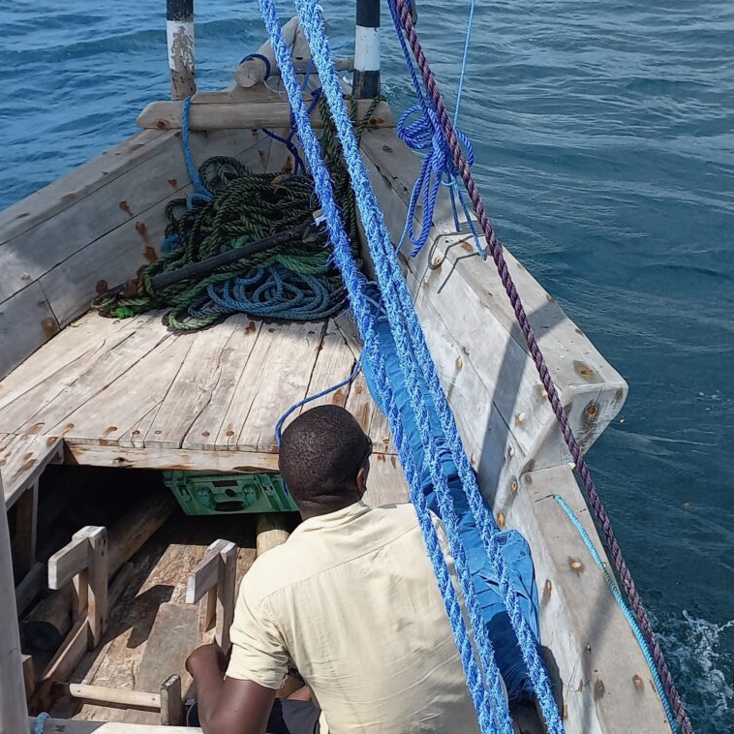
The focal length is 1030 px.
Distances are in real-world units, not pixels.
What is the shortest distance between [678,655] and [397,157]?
241cm

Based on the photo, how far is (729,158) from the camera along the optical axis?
877 centimetres

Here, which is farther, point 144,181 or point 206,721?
point 144,181

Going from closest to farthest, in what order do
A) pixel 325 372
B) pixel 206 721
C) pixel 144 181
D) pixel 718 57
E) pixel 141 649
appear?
pixel 206 721 < pixel 141 649 < pixel 325 372 < pixel 144 181 < pixel 718 57

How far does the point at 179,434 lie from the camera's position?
344cm

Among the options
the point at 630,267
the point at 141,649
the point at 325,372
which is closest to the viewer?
the point at 141,649

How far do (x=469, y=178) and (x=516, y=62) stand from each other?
9.28 meters

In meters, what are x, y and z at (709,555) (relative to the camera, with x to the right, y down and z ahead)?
(1.55, 0.85, 4.77)

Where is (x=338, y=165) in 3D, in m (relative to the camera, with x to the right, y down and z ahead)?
(-0.14, -0.97, 4.95)

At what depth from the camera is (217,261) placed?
14.5 feet

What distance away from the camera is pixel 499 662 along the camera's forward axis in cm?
261

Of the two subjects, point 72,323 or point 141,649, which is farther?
point 72,323

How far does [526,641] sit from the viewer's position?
1.88 metres

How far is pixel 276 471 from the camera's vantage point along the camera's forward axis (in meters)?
3.44

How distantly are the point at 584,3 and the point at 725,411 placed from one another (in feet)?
27.3

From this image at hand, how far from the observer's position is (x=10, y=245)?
3.88m

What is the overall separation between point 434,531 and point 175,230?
125 inches

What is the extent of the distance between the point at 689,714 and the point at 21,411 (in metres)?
2.72

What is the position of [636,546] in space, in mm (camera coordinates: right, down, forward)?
(1239, 825, 4819)

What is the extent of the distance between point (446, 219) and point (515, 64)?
7.54 metres

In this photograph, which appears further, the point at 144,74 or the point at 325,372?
the point at 144,74

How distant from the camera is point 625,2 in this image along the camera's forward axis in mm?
12553

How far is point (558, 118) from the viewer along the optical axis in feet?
32.0
